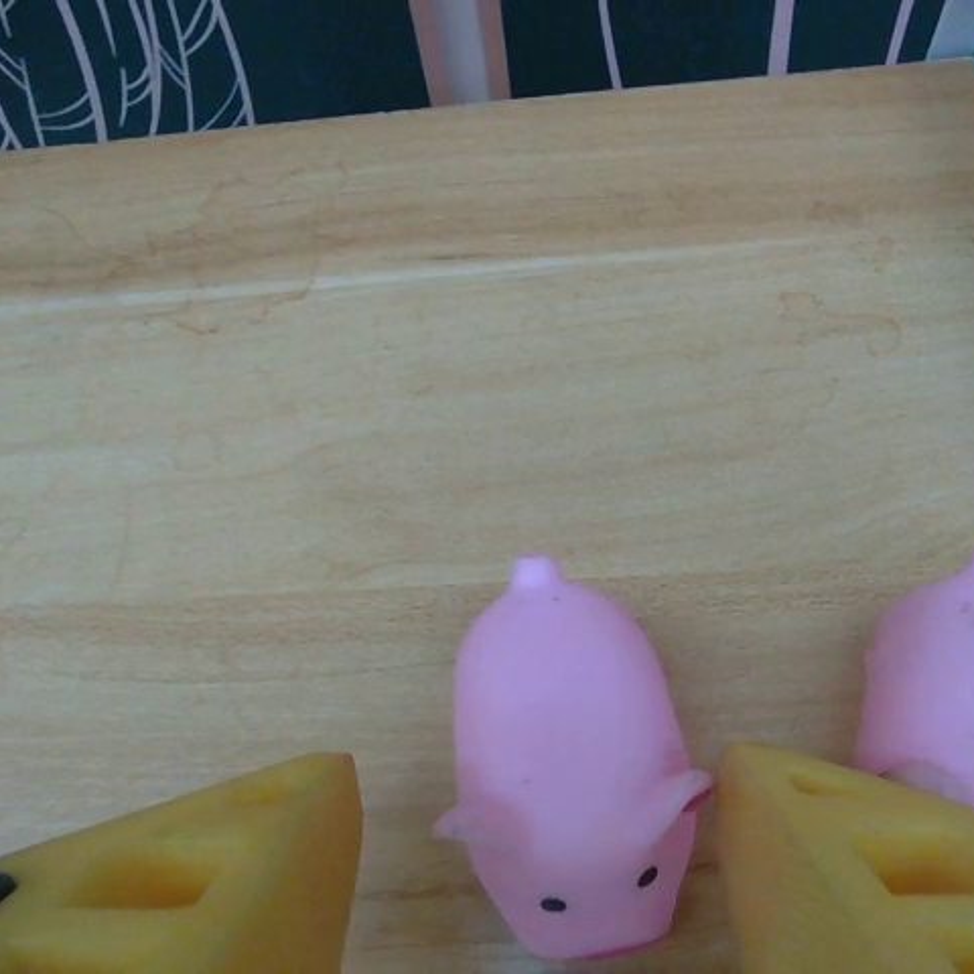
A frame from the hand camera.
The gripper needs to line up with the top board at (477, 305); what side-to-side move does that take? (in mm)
For the top board at (477, 305): 10 millimetres to the left.
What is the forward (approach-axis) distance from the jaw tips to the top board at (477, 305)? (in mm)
Something like 95 millimetres.
